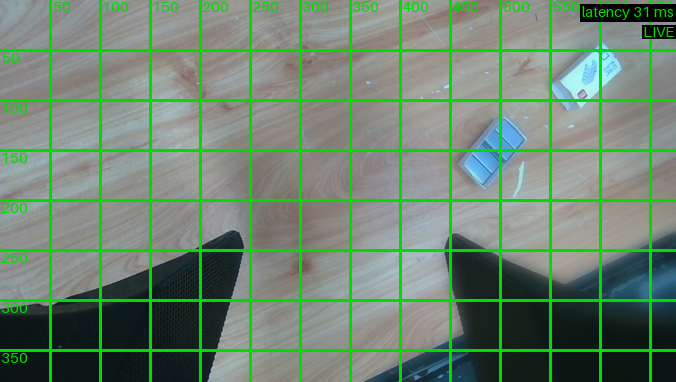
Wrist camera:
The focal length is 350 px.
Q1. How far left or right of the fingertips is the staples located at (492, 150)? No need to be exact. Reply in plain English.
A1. Approximately 5 inches to the right.

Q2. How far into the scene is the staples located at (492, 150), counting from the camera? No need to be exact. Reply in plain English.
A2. Its depth is about 12 inches.

